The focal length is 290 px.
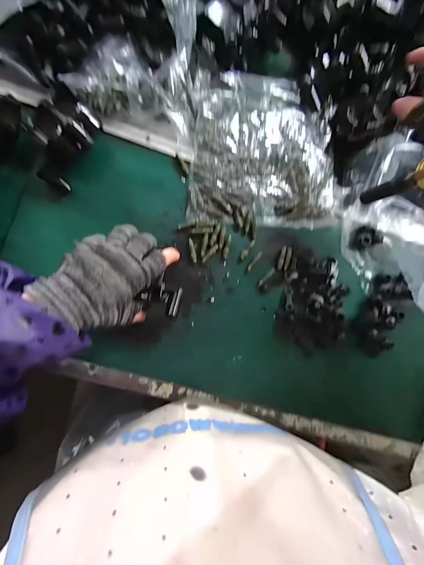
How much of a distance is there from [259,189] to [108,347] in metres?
0.265

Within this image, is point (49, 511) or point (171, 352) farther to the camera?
point (171, 352)

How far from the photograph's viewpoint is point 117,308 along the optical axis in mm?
272

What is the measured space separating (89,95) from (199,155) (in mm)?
143

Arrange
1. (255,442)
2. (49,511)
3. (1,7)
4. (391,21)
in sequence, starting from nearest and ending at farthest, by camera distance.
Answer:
(49,511) → (255,442) → (1,7) → (391,21)

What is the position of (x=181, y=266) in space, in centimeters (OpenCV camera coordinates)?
(-3.8, -2.0, 35.7)

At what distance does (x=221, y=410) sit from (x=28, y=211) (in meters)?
0.316

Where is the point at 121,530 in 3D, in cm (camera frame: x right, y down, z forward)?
(-5.8, 16.0, 18.7)

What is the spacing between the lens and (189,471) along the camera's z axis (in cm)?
22.7

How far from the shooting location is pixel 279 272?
0.373m

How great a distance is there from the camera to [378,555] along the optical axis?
0.596 feet

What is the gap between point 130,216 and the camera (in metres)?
0.357

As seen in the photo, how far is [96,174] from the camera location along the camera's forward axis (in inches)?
13.64

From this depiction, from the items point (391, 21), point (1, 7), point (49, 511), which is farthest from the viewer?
point (391, 21)

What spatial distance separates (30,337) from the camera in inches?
8.39

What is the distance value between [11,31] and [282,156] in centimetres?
32.5

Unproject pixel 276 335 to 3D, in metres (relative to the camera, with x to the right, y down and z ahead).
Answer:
(0.083, 0.067, 0.370)

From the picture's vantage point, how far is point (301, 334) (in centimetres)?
37.0

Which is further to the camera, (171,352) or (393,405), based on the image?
(393,405)

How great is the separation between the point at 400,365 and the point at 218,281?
266 mm

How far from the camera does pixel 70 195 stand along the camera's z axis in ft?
1.130

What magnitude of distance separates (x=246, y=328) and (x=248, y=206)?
155mm
